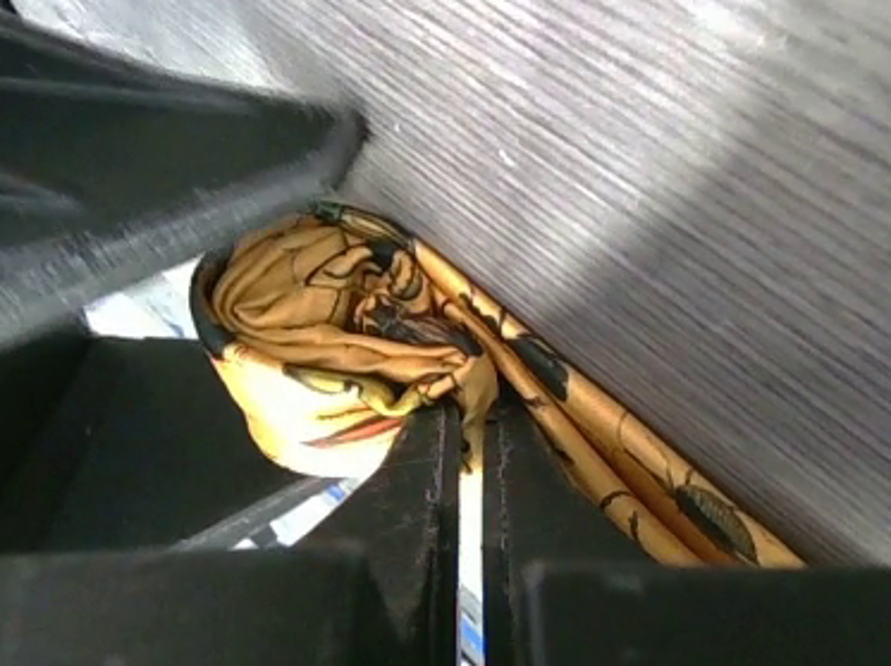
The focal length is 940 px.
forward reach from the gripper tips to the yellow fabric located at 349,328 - 0.7 centimeters
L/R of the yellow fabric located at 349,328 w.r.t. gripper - left
